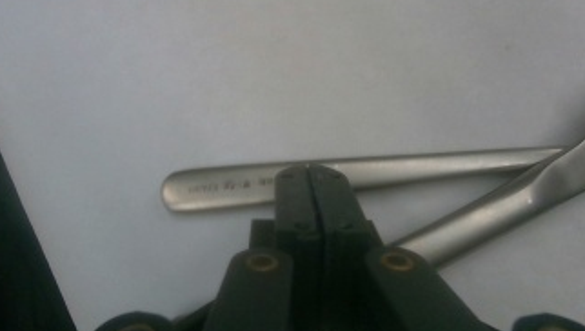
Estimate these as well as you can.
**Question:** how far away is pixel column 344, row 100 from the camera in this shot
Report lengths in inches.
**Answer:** 4.8in

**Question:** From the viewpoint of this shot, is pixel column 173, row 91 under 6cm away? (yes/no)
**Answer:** no

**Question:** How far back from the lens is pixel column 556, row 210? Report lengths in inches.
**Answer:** 4.4in

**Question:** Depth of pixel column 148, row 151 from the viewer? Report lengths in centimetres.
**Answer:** 12.3cm

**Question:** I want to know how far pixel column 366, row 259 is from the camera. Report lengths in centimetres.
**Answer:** 7.0cm

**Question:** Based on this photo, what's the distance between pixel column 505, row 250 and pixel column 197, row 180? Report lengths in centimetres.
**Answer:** 8.9cm

